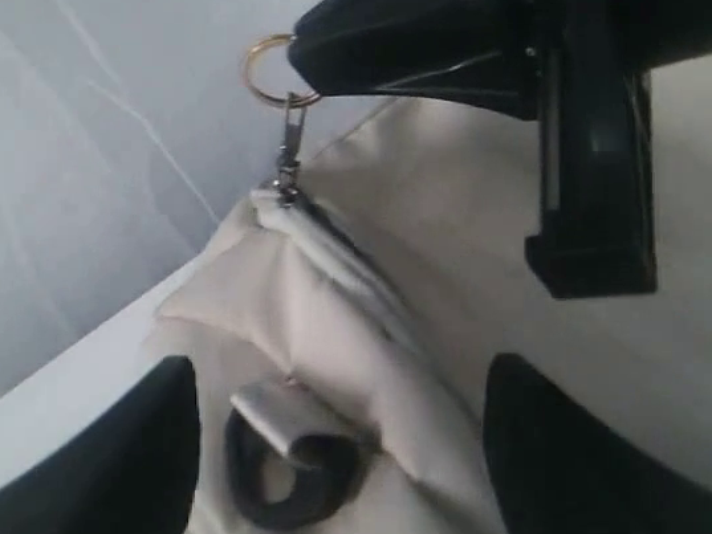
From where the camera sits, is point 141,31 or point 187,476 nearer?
point 187,476

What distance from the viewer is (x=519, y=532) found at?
0.105 meters

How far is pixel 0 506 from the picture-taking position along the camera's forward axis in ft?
0.235

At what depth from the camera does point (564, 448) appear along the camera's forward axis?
87 mm

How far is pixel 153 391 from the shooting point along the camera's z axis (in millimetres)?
100

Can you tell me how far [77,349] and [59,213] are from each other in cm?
10.5

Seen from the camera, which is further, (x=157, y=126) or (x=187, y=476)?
(x=157, y=126)

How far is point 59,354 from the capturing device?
55.2 cm

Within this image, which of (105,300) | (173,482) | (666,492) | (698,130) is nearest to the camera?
(666,492)

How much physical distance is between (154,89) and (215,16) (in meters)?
0.072

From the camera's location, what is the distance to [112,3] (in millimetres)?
431

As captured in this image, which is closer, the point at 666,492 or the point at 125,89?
the point at 666,492

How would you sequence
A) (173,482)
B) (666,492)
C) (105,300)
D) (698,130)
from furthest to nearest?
(105,300), (698,130), (173,482), (666,492)

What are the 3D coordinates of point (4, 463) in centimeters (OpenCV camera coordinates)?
(-24.2, 13.4, 45.3)

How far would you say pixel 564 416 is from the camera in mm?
94

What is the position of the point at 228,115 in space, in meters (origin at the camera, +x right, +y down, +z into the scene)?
(-0.106, -0.126, 0.532)

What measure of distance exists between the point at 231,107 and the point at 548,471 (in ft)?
1.587

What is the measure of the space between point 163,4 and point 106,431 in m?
0.433

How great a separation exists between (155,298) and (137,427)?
1.452 feet

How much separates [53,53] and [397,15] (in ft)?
1.226

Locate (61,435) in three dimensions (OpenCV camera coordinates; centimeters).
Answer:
(-20.2, 11.5, 45.2)

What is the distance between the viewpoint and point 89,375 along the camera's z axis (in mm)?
482

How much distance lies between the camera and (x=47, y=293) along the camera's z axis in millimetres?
519
